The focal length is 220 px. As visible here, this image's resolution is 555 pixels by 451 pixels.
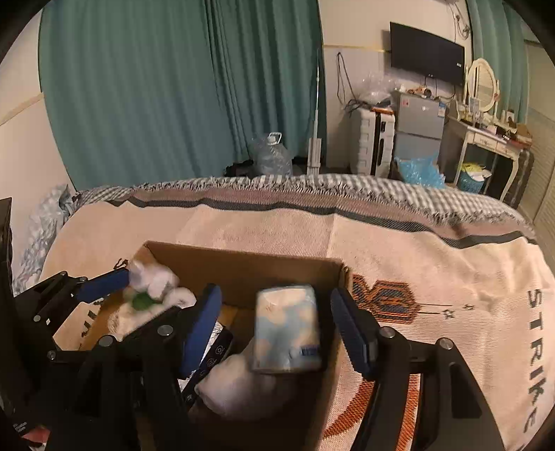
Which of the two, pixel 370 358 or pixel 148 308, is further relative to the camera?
pixel 148 308

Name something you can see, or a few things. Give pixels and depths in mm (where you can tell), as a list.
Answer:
- dressing table [488, 136]
- blue floral tissue pack [287, 329]: 153 mm
- suitcase [371, 144]: 1356 mm
- beige blanket [435, 270]: 242 mm
- water jug [272, 157]

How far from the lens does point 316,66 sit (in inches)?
57.89

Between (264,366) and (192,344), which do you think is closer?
(192,344)

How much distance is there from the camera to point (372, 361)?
0.06 meters

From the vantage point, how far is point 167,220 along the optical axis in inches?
15.04

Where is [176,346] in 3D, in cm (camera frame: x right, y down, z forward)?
(-3.6, 4.3, 6.3)

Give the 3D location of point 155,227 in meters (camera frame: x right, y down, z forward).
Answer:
(-0.238, 0.002, 0.376)

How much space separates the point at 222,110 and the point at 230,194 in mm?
1707

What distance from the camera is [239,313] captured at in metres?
0.23

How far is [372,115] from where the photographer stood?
4.015 feet

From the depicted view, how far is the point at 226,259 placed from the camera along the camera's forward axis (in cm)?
18.6

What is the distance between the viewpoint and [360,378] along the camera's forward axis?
168mm

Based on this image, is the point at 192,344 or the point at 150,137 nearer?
the point at 192,344

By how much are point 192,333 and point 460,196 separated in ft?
1.72

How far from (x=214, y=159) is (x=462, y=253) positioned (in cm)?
177.0

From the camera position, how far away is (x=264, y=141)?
1.53 meters

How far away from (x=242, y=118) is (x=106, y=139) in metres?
1.37
